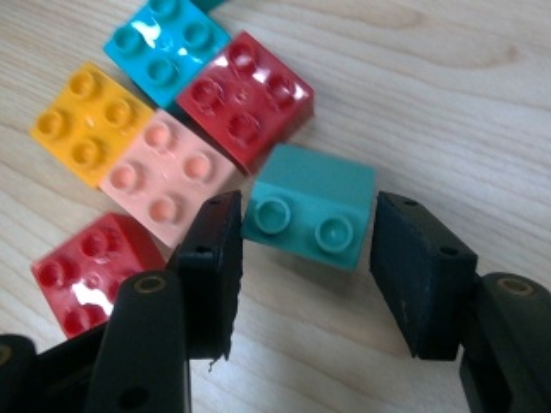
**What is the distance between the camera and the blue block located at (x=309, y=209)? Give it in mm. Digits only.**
86

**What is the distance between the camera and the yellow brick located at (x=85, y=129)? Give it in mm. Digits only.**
120

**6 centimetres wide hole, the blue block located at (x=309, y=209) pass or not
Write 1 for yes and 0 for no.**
1

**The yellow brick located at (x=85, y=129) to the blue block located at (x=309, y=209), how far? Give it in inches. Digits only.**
3.2

